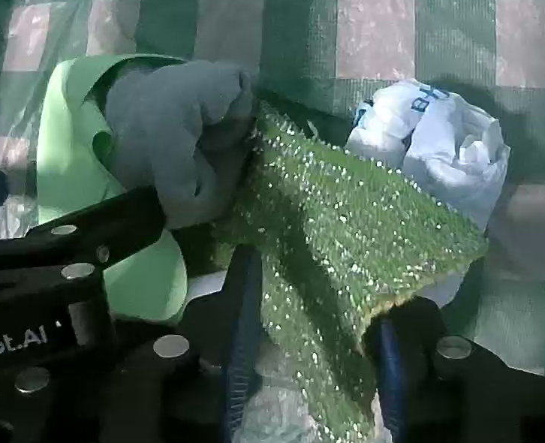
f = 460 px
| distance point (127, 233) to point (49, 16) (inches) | 5.6 |
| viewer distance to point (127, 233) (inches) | 4.9 |
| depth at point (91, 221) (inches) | 4.5 |
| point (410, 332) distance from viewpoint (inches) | 3.5 |
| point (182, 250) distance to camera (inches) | 6.8 |
